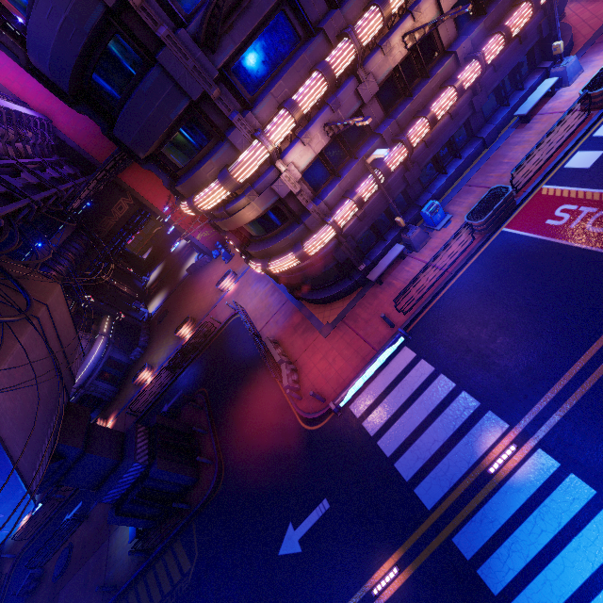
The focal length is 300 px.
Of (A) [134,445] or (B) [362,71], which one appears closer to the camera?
(B) [362,71]

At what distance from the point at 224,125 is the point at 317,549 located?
16.5 m

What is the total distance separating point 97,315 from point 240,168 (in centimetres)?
3391

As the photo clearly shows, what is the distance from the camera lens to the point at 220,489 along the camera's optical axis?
52.4 ft

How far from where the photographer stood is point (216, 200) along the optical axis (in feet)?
41.5

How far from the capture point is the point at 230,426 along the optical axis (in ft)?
59.9

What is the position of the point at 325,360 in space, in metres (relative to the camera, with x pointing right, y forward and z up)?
(1.27, 16.00, -3.12)

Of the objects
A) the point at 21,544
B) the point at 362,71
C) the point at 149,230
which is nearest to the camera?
the point at 362,71

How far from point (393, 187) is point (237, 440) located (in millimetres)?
16217

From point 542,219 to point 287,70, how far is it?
12.1m

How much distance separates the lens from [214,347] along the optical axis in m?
25.0

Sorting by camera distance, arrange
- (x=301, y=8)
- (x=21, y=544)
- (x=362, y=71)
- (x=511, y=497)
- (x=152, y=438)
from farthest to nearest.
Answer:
(x=21, y=544), (x=152, y=438), (x=362, y=71), (x=301, y=8), (x=511, y=497)

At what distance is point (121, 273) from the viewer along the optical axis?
49.9m

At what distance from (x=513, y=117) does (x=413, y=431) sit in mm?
17931

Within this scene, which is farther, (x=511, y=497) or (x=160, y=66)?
(x=160, y=66)

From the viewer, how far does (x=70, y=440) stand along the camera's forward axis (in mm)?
14062

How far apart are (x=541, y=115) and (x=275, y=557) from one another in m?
24.5

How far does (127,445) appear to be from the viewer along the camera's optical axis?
16.5 meters

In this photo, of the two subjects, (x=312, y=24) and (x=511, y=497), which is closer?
(x=511, y=497)

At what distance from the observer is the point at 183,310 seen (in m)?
33.7

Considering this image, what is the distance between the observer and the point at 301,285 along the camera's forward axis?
762 inches

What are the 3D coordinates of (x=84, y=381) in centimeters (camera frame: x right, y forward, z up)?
(-2173, 3017, -797)

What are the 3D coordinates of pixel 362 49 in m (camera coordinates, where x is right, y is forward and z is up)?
(2.32, 11.49, 9.61)
